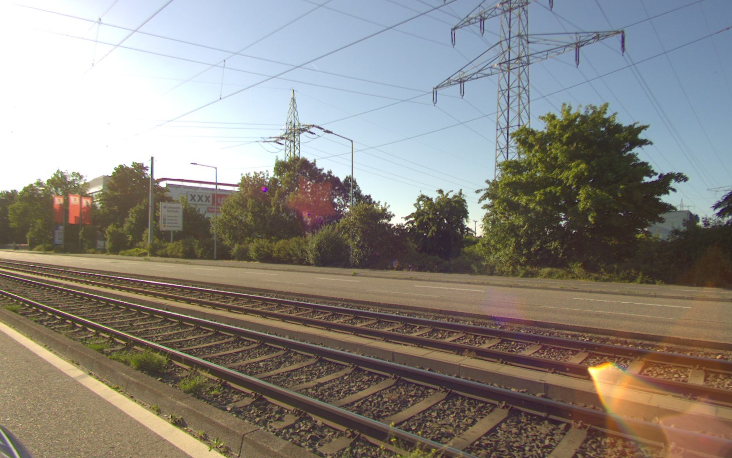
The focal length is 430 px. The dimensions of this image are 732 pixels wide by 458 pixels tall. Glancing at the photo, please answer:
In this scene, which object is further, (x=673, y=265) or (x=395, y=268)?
(x=395, y=268)

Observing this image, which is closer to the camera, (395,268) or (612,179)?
(612,179)

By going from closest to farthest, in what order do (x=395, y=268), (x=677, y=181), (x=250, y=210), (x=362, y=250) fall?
(x=677, y=181)
(x=395, y=268)
(x=362, y=250)
(x=250, y=210)

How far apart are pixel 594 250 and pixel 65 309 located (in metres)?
20.1

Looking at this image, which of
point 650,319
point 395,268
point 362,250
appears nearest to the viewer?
point 650,319

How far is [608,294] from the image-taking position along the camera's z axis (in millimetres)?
16056

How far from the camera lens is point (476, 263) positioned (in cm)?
2315

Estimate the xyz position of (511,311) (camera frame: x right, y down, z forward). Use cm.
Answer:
(342, 190, 1019)

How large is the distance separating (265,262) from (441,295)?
77.2 ft

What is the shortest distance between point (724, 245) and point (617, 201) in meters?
4.48

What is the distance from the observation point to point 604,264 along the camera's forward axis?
1923 cm

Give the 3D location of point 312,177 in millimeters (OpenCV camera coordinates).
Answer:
(-5475, -5062, 43646)

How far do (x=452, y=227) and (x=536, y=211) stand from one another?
16029mm

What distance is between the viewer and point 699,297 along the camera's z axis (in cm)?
1440

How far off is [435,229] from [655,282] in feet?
58.0

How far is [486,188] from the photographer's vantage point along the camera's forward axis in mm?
22934

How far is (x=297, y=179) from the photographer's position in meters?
44.2

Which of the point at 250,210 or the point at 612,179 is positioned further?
the point at 250,210

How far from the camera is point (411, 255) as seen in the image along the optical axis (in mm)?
26236

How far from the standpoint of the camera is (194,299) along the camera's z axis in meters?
12.6

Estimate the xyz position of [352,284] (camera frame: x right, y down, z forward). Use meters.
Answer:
(-0.58, 2.30, 18.31)

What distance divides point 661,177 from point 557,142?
14.5 feet

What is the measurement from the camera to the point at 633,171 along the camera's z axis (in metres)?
17.7
